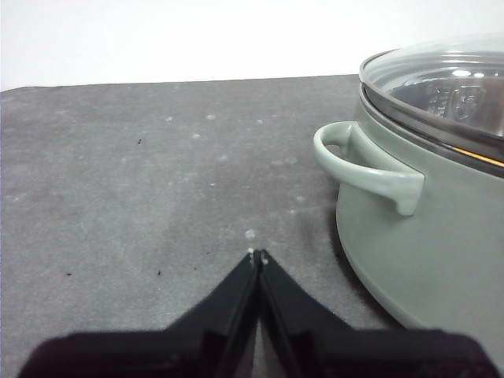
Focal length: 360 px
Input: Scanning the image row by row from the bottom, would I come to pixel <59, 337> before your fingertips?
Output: yes
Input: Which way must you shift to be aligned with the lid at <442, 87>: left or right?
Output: right
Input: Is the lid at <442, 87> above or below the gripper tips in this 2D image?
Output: above
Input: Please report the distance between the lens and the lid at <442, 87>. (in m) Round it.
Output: 0.30
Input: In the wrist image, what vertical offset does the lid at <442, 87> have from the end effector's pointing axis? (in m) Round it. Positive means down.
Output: -0.05
